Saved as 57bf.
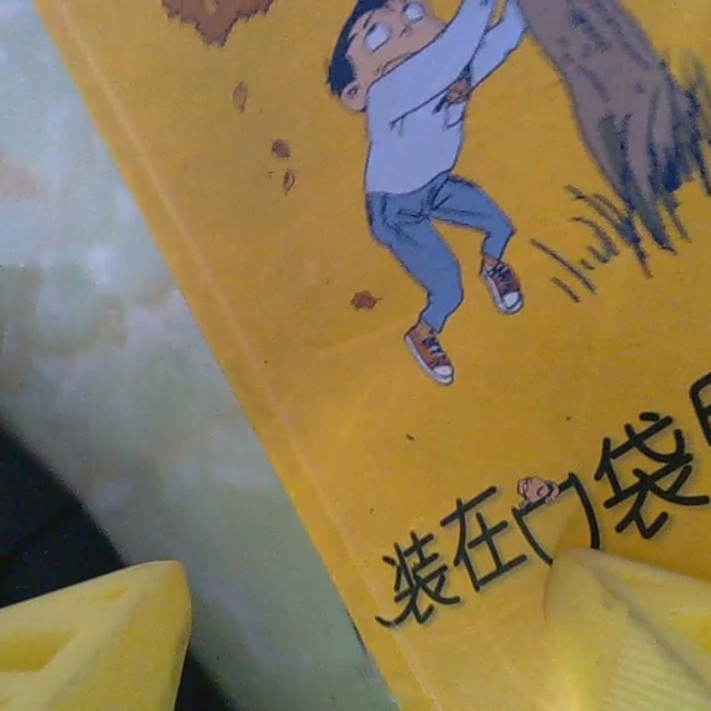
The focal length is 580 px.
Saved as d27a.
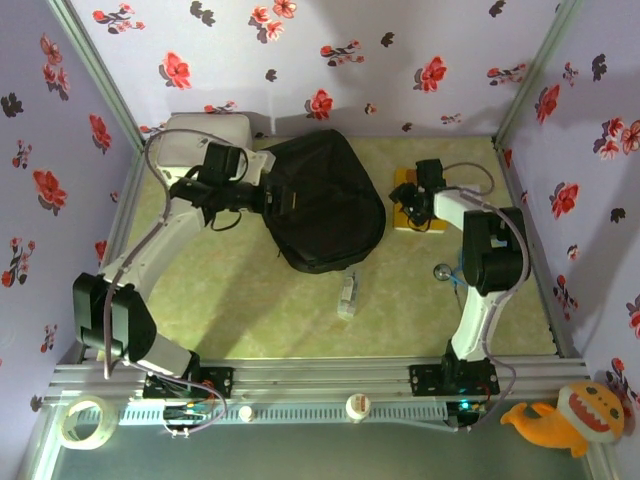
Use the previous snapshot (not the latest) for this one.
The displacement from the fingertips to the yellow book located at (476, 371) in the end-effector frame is 1.8 cm right, 2.7 cm up and 2.2 cm forward.
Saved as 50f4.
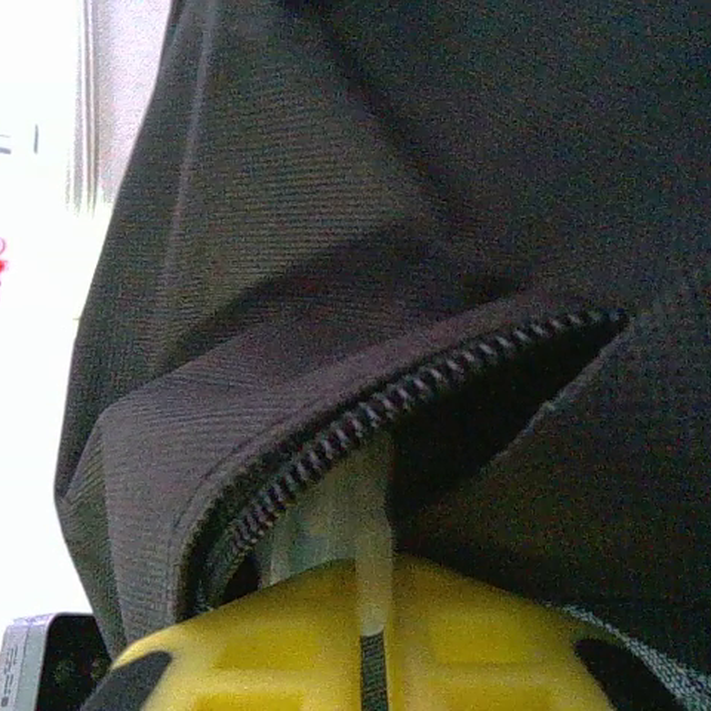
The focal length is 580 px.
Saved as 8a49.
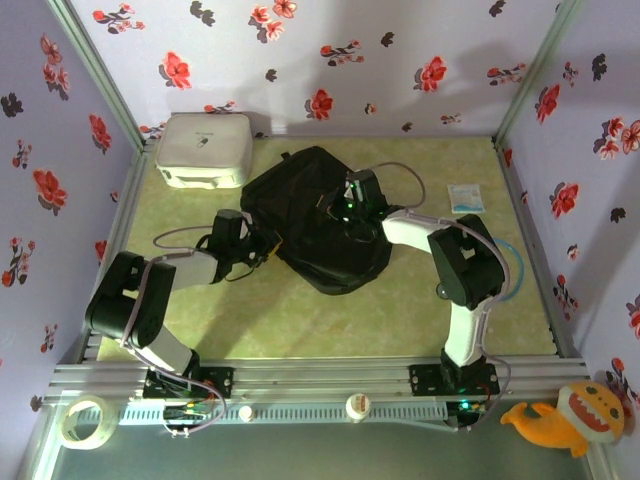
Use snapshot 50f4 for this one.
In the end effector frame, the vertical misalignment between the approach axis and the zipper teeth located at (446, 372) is 3.8 cm up.
